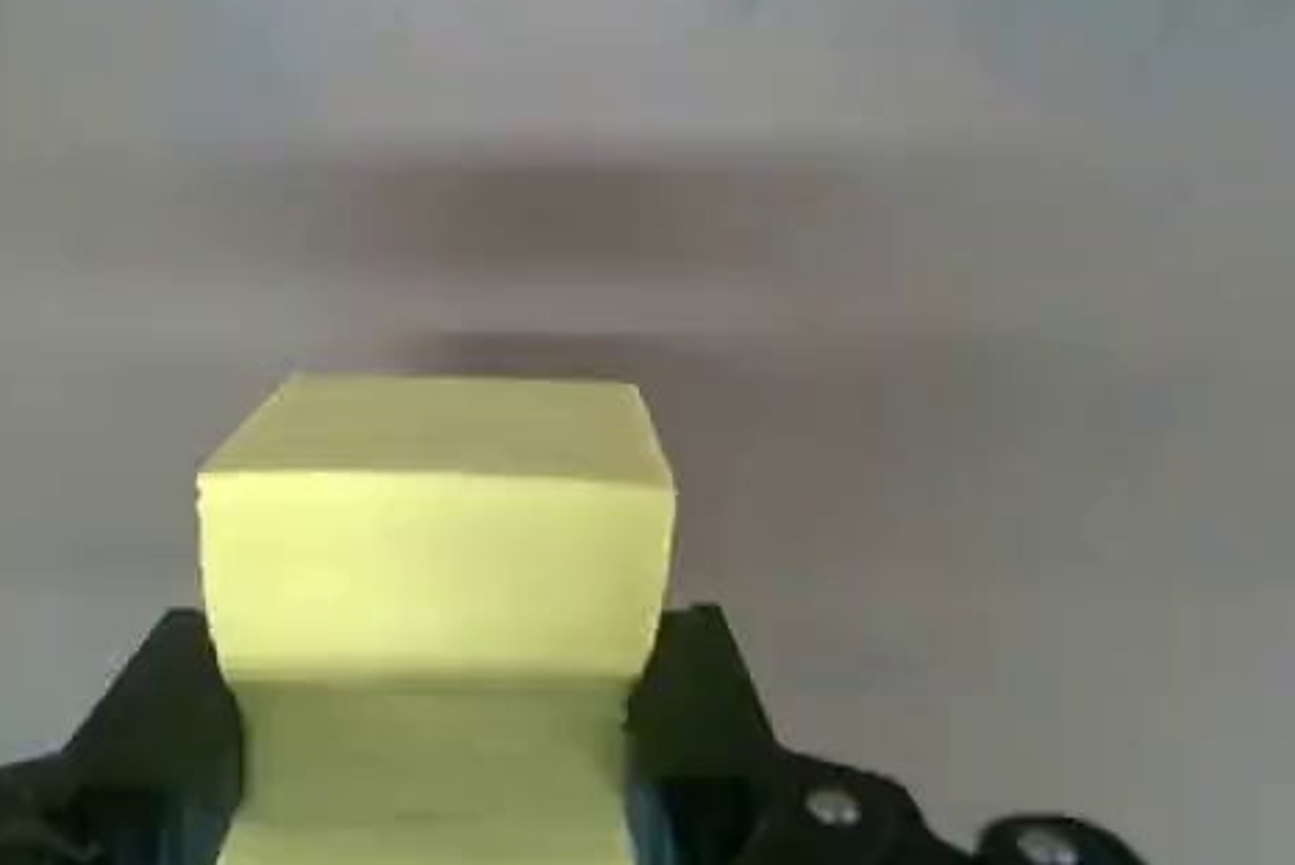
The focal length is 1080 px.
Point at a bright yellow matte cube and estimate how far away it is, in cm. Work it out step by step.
Position in the image: (434, 552)
Opposite edges: (215, 632), (648, 647)
Apparent size = sqrt((648 - 215)^2 + (647 - 632)^2) = 433 px
True size ≈ 5.1 cm
Distance from the camera = focal length * true size / apparent size = 1080 * 5.1 / 433 = 12.7 cm
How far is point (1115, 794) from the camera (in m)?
0.30
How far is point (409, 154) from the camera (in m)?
0.26
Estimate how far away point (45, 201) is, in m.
0.27
